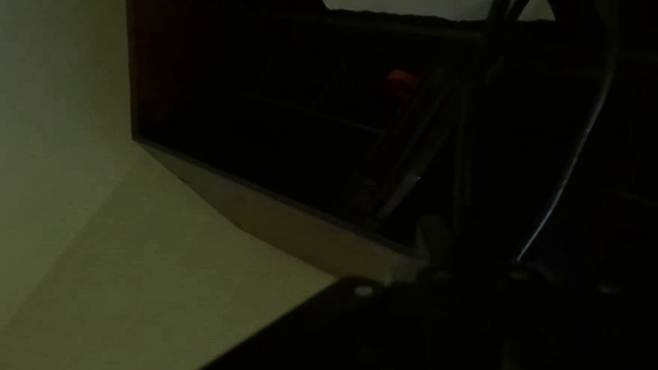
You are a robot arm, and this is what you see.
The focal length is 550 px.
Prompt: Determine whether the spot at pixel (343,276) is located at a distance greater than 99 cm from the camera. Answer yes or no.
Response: No.

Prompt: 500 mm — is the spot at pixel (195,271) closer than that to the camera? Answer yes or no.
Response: No.

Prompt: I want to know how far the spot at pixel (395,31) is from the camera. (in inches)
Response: About 27 in.

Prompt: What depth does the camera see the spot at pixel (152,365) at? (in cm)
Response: About 94 cm.

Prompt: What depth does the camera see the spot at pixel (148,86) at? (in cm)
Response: About 72 cm.

